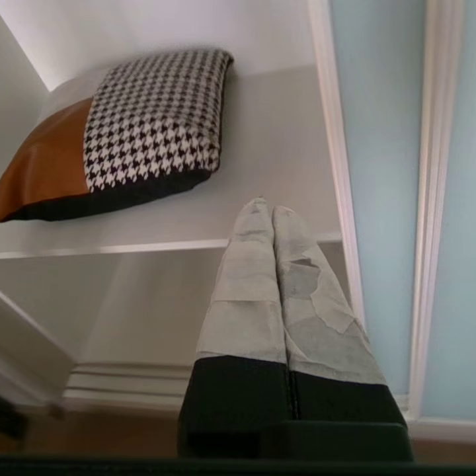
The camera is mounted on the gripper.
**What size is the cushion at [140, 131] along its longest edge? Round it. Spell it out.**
Thirty-six centimetres.

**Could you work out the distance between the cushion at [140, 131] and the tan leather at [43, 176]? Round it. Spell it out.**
Eighteen centimetres.

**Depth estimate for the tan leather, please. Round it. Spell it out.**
Sixty-nine centimetres.

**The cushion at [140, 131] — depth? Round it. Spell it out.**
Sixty-six centimetres.

